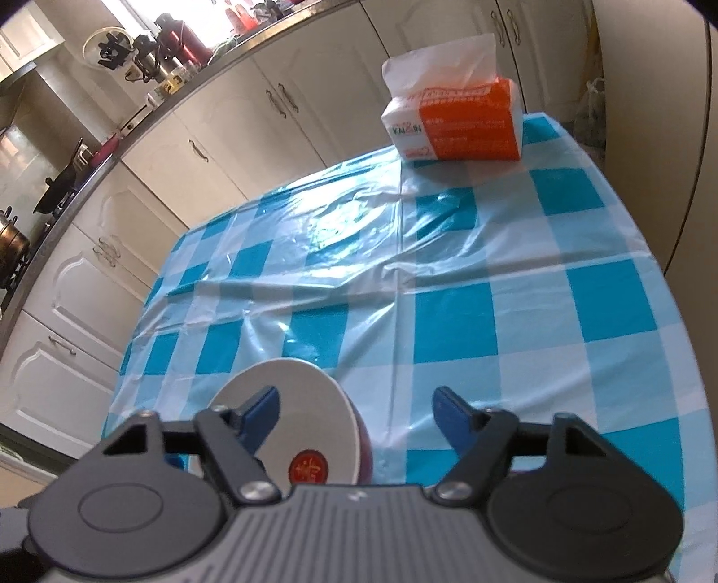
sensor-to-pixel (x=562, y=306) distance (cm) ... 16
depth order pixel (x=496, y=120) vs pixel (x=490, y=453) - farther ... pixel (x=496, y=120)
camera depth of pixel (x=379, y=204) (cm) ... 28
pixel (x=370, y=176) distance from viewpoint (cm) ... 31
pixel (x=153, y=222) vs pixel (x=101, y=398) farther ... pixel (x=153, y=222)
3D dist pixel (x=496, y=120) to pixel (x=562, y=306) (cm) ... 16
